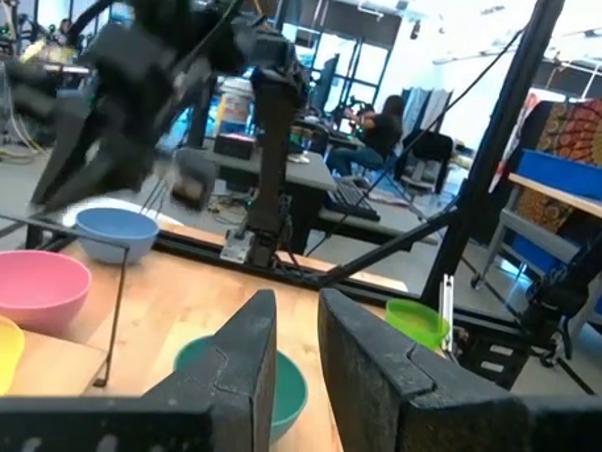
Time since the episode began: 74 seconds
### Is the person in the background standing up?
No, the person is sitting down.

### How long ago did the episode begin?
74 seconds ago

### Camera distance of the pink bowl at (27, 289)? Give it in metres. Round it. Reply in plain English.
0.55 m from the camera.

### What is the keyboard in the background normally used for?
It is used for typing on a computer.

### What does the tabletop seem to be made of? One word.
Wood

